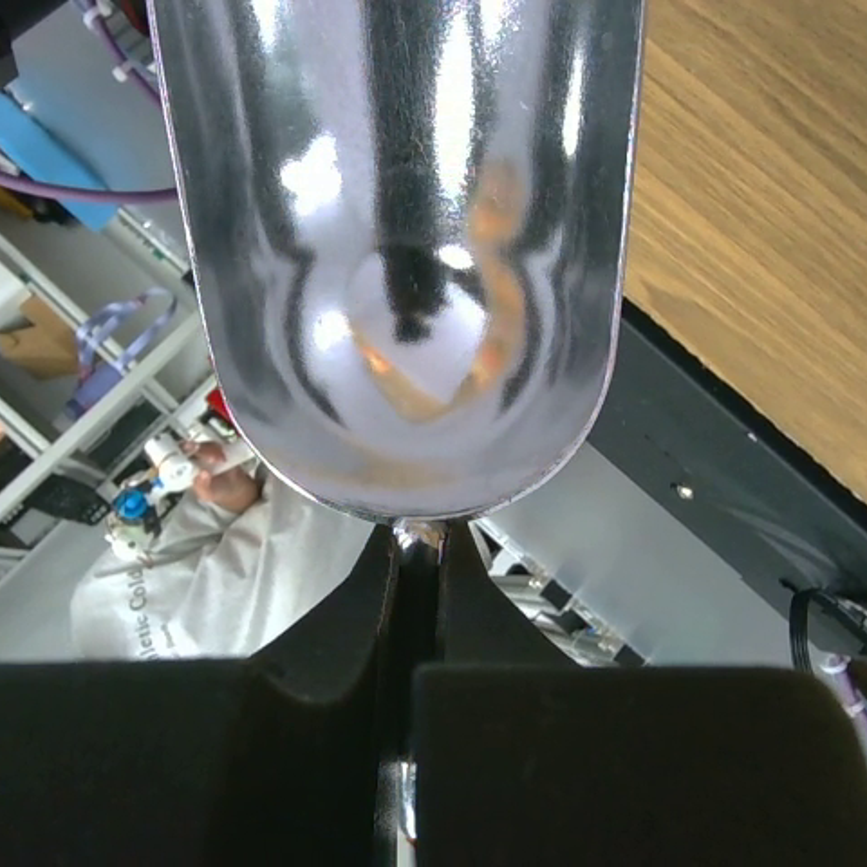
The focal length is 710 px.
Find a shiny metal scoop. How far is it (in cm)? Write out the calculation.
Position in the image: (403, 170)
Edges: (194, 259), (622, 259)
Apparent size = 622 - 194 = 428 px
True size ~ 6.0 cm
Depth = focal length * true size / apparent size = 710 * 6.0 / 428 = 10.0 cm
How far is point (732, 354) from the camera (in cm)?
26.0
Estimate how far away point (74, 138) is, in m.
0.751
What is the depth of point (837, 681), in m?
0.437
